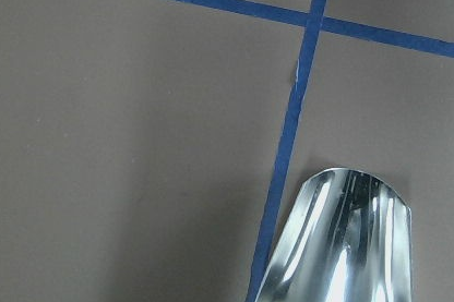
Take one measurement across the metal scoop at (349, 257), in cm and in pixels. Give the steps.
Actual span ≈ 8.9 cm
Edges: (271, 257), (409, 257)
Apparent span = 409 - 271 = 138 px
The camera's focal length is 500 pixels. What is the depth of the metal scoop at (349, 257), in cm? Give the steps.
Distance = focal length · actual span / apparent span = 500 · 8.9 / 138 = 32.2 cm
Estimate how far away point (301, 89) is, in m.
0.350
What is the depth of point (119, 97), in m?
0.364
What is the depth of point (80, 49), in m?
0.369
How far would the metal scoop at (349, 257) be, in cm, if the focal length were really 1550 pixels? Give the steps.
Distance = focal length · actual span / apparent span = 1550 · 8.9 / 138 = 100.0 cm
